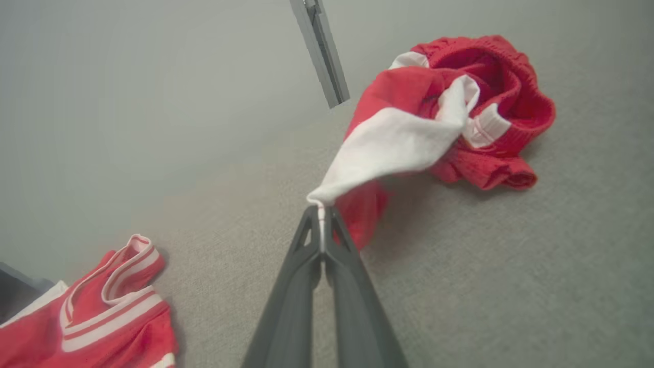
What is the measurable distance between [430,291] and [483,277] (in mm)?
30

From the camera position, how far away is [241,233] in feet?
0.76

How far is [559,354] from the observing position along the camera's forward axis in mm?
108

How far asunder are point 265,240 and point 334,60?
560 millimetres

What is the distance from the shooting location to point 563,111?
0.660 feet

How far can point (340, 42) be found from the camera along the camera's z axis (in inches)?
24.52

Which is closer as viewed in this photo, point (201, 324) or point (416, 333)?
point (416, 333)

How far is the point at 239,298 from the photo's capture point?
18.1 cm

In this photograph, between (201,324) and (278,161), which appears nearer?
(201,324)

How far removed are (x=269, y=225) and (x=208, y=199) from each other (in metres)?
0.12

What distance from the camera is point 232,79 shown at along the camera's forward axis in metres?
0.57

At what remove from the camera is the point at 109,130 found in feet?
1.71

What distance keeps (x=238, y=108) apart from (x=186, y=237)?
1.373ft

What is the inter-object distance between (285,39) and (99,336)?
59.6 centimetres

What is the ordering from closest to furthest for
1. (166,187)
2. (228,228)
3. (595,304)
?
(595,304) < (228,228) < (166,187)

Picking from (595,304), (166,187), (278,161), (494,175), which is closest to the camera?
(595,304)

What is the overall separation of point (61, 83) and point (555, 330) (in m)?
0.74

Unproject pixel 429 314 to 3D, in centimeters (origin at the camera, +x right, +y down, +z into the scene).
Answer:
(5.7, 7.4, 13.6)

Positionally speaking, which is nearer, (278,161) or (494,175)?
(494,175)

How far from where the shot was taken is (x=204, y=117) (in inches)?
23.08

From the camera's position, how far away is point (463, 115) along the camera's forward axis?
0.14m

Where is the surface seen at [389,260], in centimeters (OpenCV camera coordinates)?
(4.2, 5.4, 16.4)

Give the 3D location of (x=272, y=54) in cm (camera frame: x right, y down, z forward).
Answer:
(-12.4, -28.5, 57.9)
